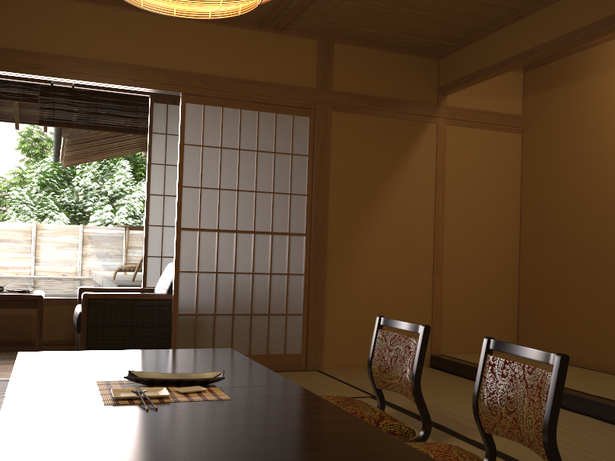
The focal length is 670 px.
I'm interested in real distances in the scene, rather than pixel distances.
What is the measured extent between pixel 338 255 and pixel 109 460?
11.9ft

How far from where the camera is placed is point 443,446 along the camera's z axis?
2426 mm

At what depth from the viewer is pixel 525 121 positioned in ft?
18.6

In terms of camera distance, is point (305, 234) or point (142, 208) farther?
point (142, 208)

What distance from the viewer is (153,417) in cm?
193

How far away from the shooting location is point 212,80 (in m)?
4.73

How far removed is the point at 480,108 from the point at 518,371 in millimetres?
3547

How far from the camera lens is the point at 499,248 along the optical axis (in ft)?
18.3

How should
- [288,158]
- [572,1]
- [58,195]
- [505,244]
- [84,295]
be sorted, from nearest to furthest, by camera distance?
[572,1], [84,295], [505,244], [288,158], [58,195]

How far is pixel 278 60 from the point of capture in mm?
4932

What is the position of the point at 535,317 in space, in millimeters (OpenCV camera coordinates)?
(1841, 699, 5419)

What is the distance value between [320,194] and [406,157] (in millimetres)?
796

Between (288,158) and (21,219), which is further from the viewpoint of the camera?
(21,219)

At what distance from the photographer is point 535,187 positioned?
5498mm

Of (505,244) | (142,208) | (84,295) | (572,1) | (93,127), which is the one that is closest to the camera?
(572,1)

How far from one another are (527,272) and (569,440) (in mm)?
2503

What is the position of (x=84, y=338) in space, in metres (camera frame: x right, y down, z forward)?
(-1.57, 0.76, 4.73)

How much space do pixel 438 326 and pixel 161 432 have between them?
385 cm

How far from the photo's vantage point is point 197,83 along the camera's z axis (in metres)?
4.69

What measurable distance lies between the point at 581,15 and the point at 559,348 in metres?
2.50

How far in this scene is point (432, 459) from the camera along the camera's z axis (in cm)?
161

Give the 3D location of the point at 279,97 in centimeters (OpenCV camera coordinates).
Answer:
(-20, -97, 491)

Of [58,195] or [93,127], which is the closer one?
[93,127]
